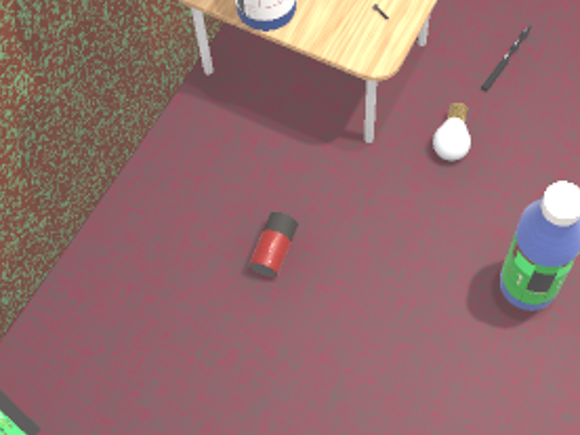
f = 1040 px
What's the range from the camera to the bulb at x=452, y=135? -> 0.918 m.
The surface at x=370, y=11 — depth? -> 0.862 m.
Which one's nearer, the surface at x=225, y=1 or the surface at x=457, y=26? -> The surface at x=225, y=1.
